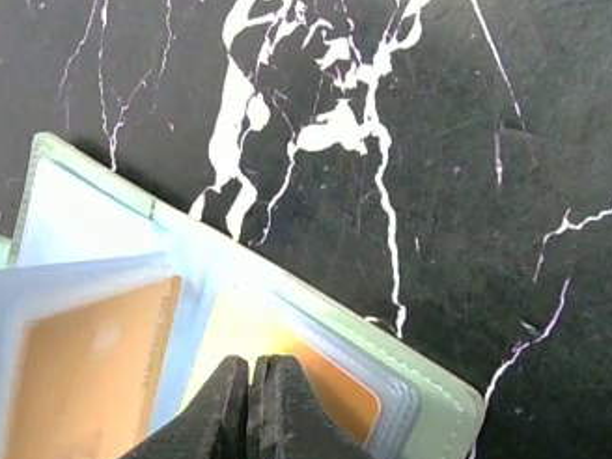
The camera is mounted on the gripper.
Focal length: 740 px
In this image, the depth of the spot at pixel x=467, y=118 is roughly 145 mm.
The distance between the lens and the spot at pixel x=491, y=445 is 141 mm.
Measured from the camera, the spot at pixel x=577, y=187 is 132 mm away.
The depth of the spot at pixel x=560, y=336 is 134 mm.
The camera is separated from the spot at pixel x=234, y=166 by 184 mm.
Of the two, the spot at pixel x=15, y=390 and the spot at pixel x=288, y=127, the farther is the spot at pixel x=288, y=127.
